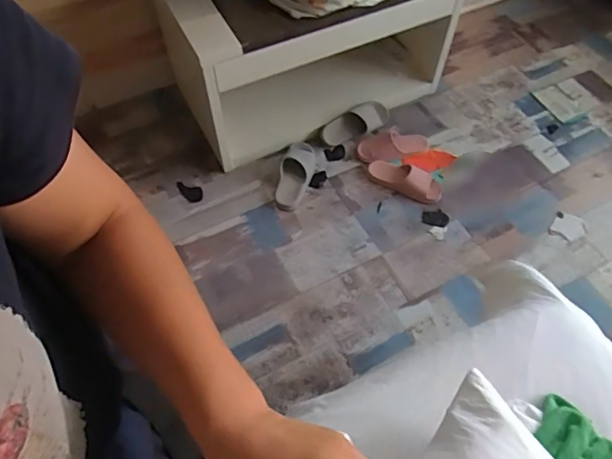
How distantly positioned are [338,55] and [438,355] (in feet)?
3.159

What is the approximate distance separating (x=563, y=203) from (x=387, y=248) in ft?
1.841

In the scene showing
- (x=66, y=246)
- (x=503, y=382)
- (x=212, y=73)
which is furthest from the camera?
(x=212, y=73)

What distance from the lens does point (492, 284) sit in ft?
3.633

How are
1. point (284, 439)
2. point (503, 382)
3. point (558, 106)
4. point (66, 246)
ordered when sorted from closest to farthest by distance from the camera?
point (284, 439) → point (66, 246) → point (503, 382) → point (558, 106)

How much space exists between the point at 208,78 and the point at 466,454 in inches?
39.84

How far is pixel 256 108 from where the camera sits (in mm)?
1390

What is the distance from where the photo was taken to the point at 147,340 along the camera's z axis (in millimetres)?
372

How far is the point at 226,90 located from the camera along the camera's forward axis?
129.1cm

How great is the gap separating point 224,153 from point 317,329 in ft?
1.952

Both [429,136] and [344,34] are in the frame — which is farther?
[429,136]

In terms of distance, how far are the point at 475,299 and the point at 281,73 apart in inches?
31.79

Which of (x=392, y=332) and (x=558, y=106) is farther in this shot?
(x=558, y=106)

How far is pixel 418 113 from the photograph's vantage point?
5.541 ft

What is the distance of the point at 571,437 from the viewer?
697mm

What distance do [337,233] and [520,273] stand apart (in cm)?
57.0

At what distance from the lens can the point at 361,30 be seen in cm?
140.1

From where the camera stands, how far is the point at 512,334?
33.35 inches

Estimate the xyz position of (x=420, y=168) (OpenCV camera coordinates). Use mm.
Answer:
(358, -190, 1560)

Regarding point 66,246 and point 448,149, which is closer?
point 66,246

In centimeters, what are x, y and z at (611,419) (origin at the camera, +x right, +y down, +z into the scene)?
(45.8, 28.4, 75.2)

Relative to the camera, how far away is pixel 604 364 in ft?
2.670

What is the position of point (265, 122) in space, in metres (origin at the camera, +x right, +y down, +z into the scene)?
(-0.119, -0.308, 1.441)
